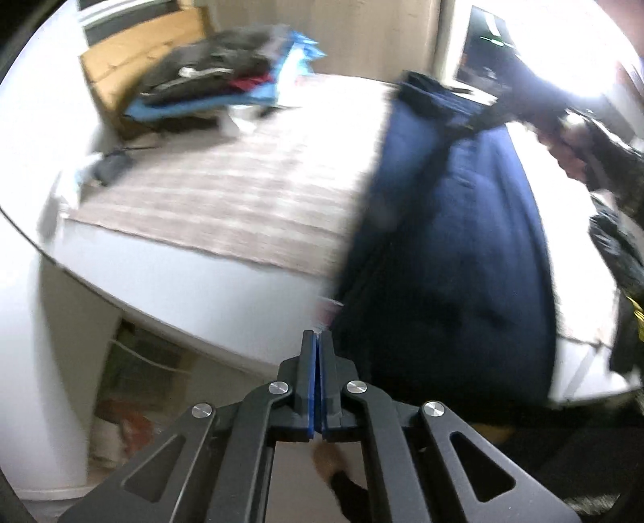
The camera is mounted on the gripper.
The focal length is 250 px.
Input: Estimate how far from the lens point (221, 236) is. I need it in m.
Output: 0.216 meters
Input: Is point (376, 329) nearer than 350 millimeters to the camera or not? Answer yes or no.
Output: Yes
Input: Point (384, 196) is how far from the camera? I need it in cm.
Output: 22.9 centimeters
